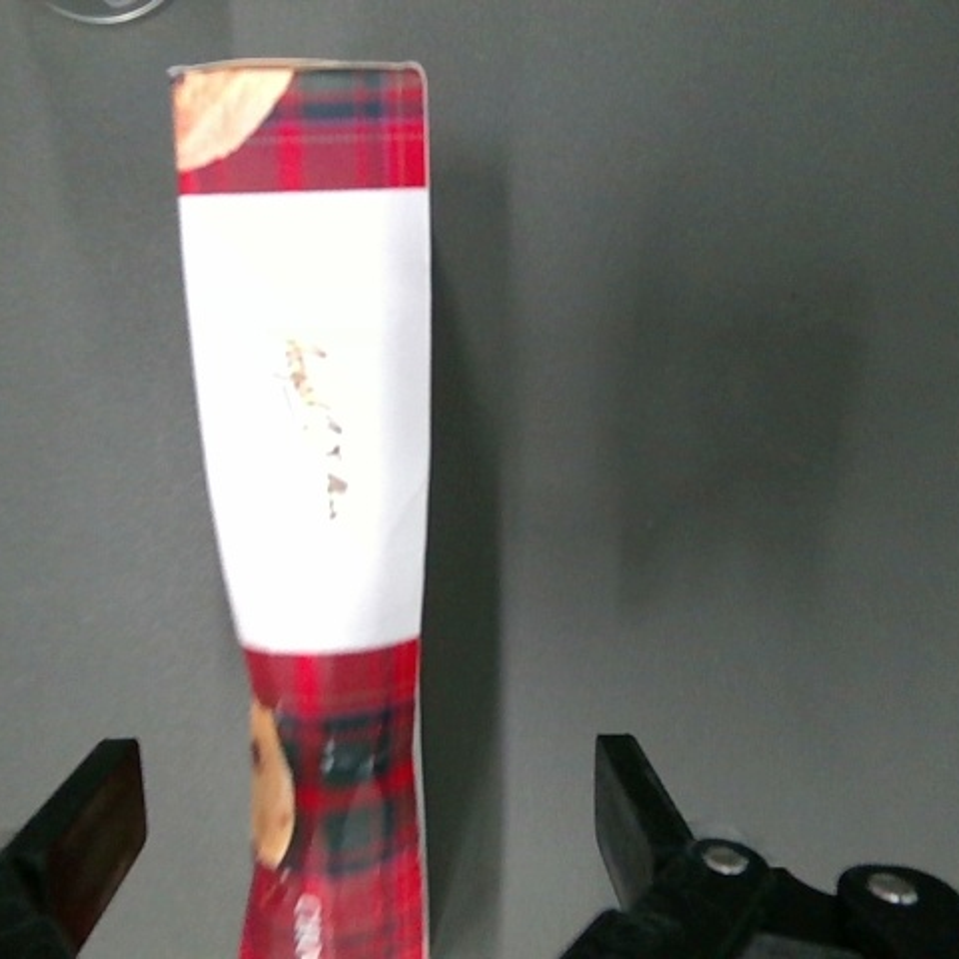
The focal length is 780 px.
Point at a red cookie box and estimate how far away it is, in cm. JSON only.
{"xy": [316, 482], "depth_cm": 14.5}
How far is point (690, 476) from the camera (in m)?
0.217
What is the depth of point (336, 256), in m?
0.136
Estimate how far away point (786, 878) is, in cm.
10.4
